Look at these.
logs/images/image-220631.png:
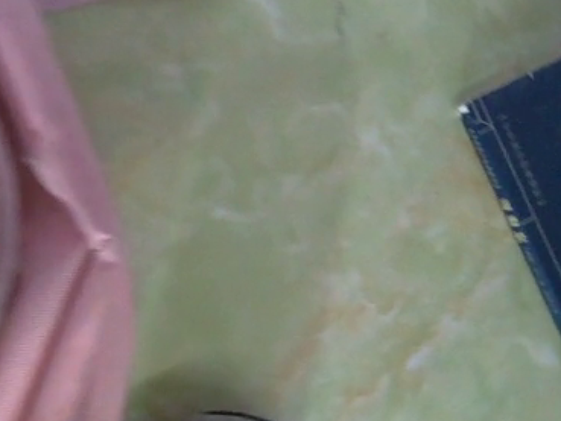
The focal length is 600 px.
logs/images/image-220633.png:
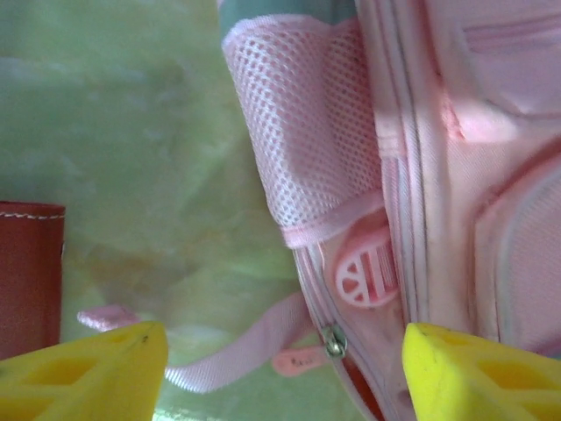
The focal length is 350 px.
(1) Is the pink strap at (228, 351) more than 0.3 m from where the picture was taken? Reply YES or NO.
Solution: NO
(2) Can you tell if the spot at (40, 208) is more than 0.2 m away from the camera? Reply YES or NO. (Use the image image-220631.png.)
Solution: NO
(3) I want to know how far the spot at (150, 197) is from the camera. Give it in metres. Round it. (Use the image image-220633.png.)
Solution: 0.14 m
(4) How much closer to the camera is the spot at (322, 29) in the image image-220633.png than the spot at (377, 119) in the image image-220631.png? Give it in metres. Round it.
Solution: 0.16 m
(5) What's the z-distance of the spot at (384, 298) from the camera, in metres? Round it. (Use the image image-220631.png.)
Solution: 0.27 m
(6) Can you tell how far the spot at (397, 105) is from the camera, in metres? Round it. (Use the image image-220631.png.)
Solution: 0.29 m
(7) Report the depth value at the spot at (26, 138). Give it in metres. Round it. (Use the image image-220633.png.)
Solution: 0.12 m
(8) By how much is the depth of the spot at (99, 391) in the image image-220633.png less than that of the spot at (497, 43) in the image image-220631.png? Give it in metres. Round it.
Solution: 0.26 m
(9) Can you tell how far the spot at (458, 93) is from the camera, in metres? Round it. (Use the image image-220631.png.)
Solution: 0.30 m
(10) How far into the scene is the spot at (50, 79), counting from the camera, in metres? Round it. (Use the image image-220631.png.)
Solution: 0.17 m
